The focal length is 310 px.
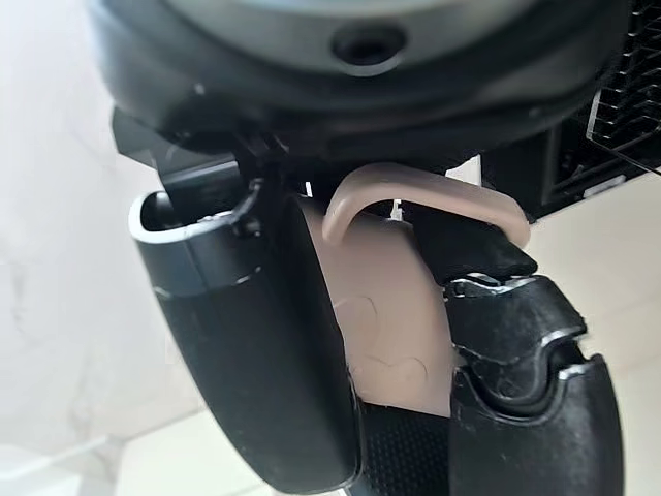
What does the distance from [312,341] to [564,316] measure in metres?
0.054

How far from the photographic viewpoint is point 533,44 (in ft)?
0.143

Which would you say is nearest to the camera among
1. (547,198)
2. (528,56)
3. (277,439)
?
(528,56)

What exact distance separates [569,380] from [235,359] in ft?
0.222

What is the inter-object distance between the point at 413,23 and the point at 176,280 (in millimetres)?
53

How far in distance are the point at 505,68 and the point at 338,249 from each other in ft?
0.156

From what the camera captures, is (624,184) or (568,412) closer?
(568,412)

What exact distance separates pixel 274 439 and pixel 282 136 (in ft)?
0.197

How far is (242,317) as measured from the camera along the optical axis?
5.7cm

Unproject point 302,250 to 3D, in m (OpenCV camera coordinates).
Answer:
(-0.006, -0.002, 0.064)

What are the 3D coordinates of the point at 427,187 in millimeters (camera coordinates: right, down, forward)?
(21, -15, 68)

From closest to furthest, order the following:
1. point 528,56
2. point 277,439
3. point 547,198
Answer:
point 528,56 → point 277,439 → point 547,198

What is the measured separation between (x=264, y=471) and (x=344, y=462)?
0.018 m

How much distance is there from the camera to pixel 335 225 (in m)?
0.073

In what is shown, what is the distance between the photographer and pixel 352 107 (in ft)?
0.161

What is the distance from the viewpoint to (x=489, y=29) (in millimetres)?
42

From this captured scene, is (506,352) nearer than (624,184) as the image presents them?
Yes

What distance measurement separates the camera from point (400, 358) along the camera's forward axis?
85mm

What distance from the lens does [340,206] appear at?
0.070m

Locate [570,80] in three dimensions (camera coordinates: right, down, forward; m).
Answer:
(0.038, -0.028, 0.049)

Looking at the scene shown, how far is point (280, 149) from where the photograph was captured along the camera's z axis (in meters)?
0.056

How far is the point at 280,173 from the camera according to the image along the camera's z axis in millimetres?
61

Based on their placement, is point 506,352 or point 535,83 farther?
point 506,352
